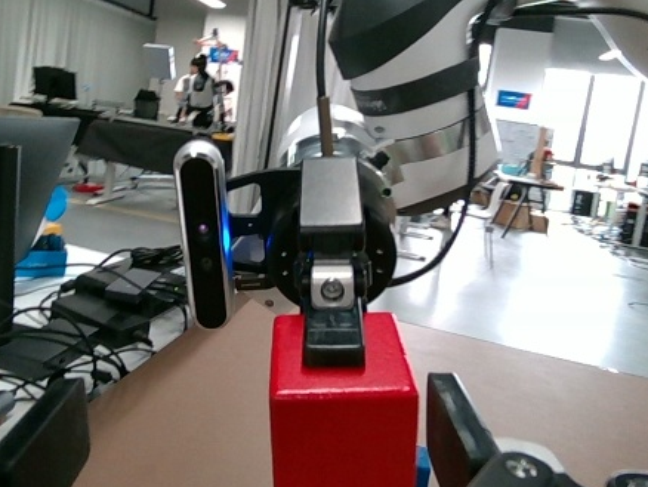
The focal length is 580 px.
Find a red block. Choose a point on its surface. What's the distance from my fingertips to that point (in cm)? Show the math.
Where the fingertips would meet: at (260, 386), depth ≈ 16.4 cm
Red block: at (343, 427), depth ≈ 25.6 cm
Forward = object depth − fingertip depth = 25.6 − 16.4 = 9.2 cm
Right of the fingertips ≈ 3.2 cm
Down from the fingertips ≈ 5.3 cm
Straight-line distance = √(forward² + right² + down²) = √(9.2² + 3.2² + 5.3²) = 11.1 cm
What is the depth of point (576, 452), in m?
0.878
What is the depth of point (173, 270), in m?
1.342
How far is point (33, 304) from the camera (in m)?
1.143
